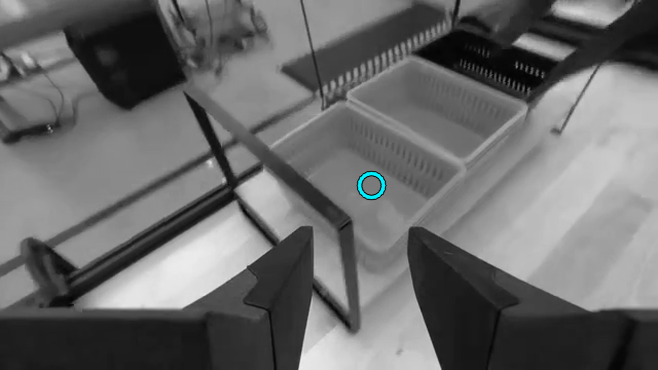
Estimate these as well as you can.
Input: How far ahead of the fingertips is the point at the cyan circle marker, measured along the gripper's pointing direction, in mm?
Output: 246 mm.
